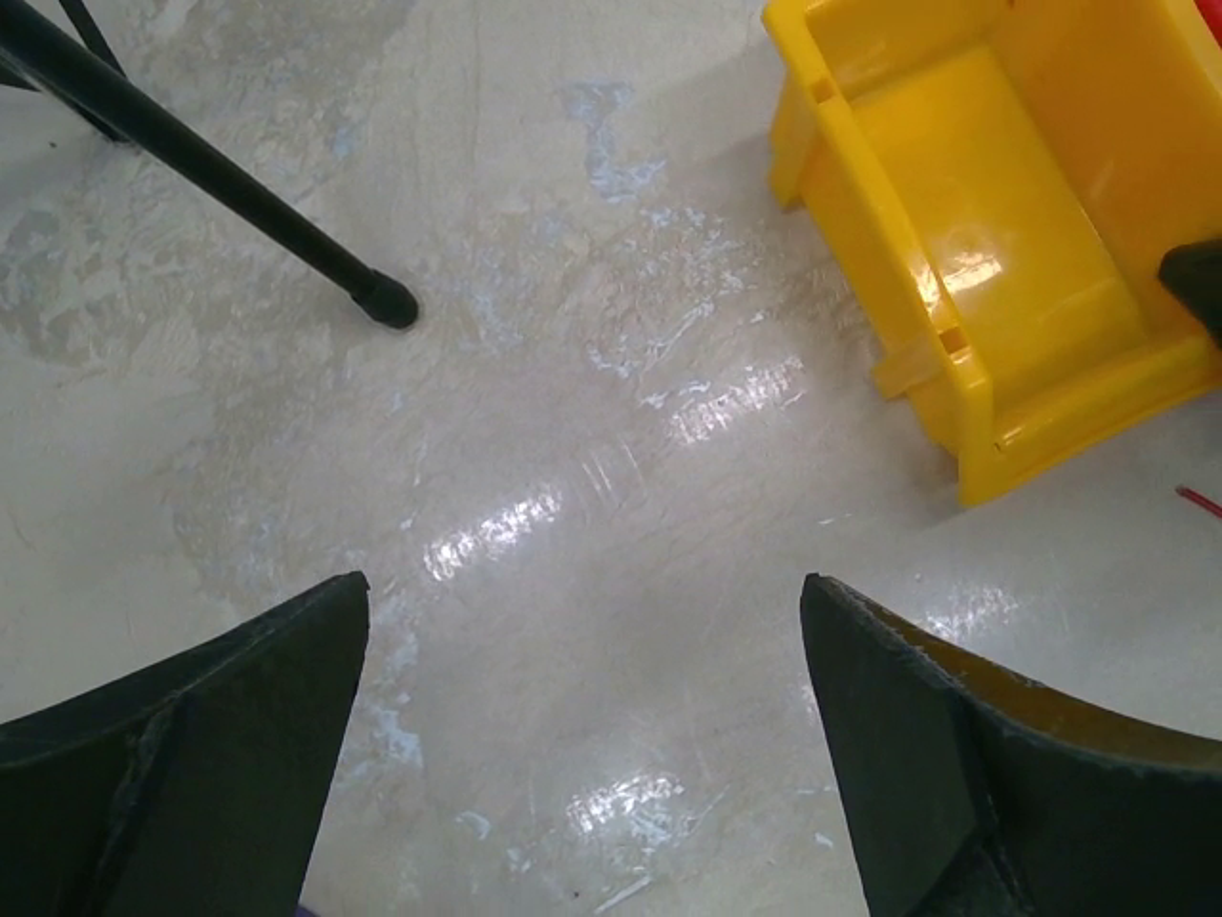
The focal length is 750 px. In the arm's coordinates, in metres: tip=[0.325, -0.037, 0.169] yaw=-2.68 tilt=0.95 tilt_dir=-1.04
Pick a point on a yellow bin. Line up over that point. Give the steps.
Yellow bin: pixel (999, 161)
Spot straight below the gripper: (635, 566)
Offset right in the picture ≈ 0.150 m
Offset up in the picture ≈ 0.165 m
Picture right, in the arm's axes = (cos(yaw), sin(yaw)) = (cos(-2.68), sin(-2.68)) = (-0.895, -0.445)
Picture up, in the arm's axes = (-sin(yaw), cos(yaw)) = (0.445, -0.895)
Move = offset right × picture right + offset up × picture up = 0.150 × (-0.895, -0.445) + 0.165 × (0.445, -0.895) = (-0.061, -0.214) m
Target = tip + move = (0.325, -0.037) + (-0.061, -0.214) = (0.264, -0.251) m
Length of the move = √((-0.061)² + (-0.214)²) = 0.223 m
Lined up before the move (within 0.02 m)? 0.223 ≥ 0.02, so no
